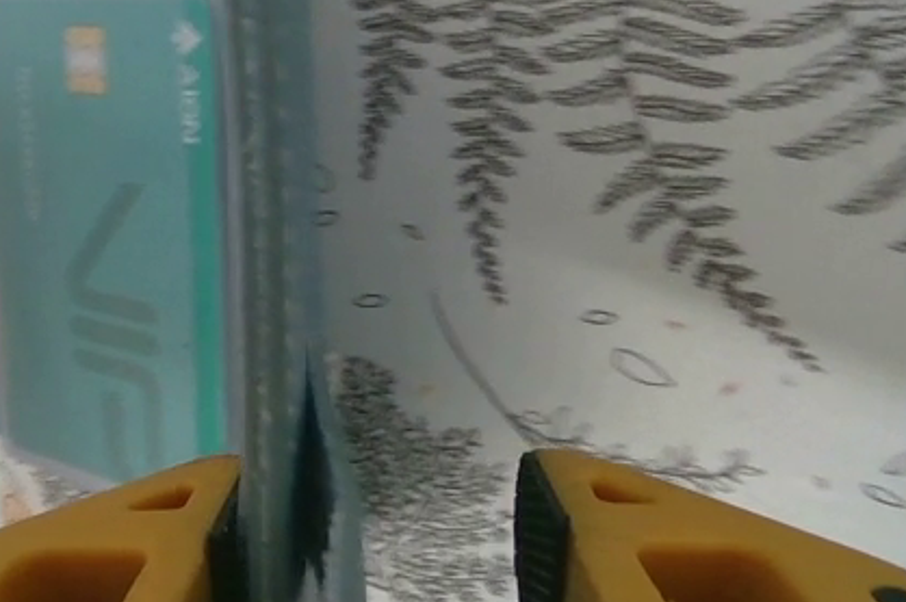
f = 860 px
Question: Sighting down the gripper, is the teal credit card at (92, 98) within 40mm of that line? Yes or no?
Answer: no

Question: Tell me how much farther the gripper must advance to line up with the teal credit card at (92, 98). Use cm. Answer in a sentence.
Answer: Along where the gripper points, the separation between its tips and the teal credit card at (92, 98) is 6.3cm.

